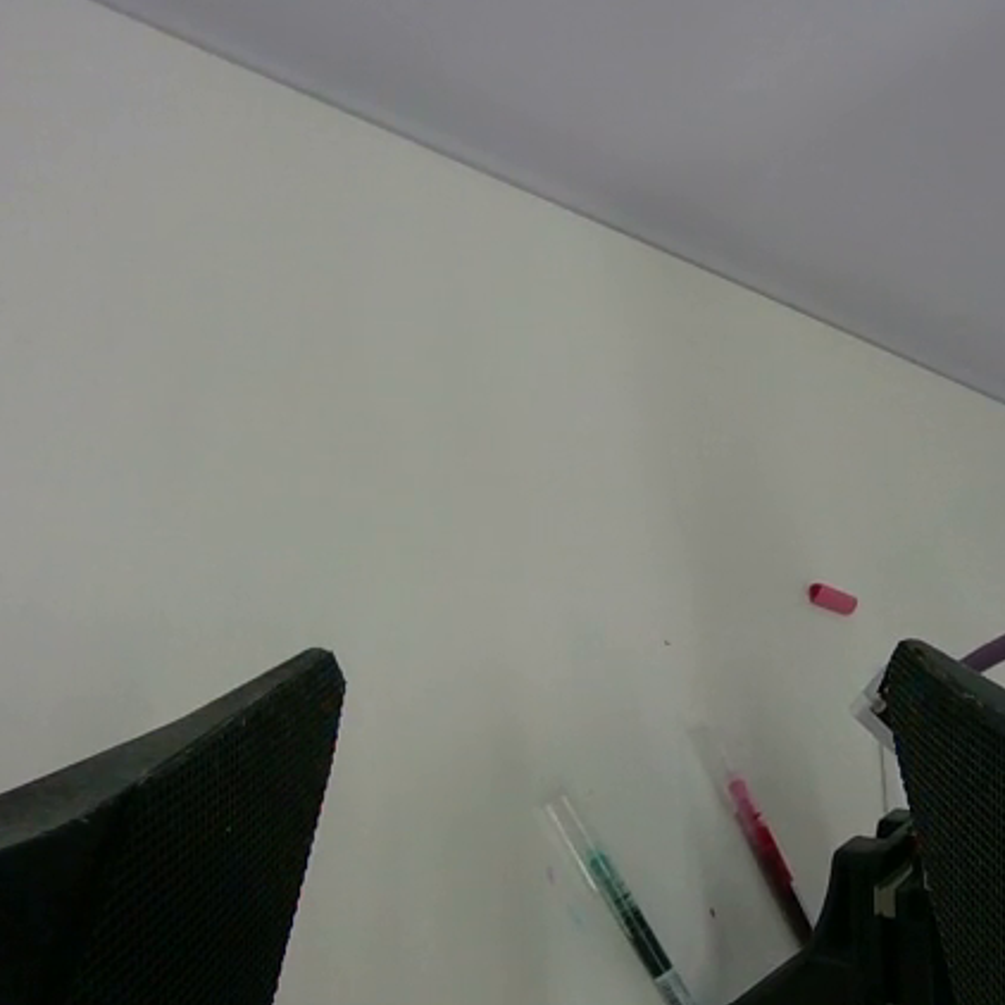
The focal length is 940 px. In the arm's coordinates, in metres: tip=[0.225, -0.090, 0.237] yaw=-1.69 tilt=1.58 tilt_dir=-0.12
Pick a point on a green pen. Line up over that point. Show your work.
Green pen: at (601, 877)
Going straight down, the gripper lands at: (252, 1000)
Gap right in the picture ~ 0.129 m
Gap up in the picture ~ 0.065 m
Picture right, in the arm's axes = (cos(yaw), sin(yaw)) = (cos(-1.69), sin(-1.69)) = (-0.119, -0.993)
Picture up, in the arm's axes = (-sin(yaw), cos(yaw)) = (0.993, -0.119)
Move = gap right * picture right + gap up * picture up = 0.129 * (-0.119, -0.993) + 0.065 * (0.993, -0.119) = (0.049, -0.136) m
Goal = tip + move = (0.225, -0.090) + (0.049, -0.136) = (0.274, -0.226) m
Length of the move = sqrt(0.049**2 + (-0.136)**2) = 0.145 m
Already lined up (within 0.02 m)? 0.145 >= 0.02, so no
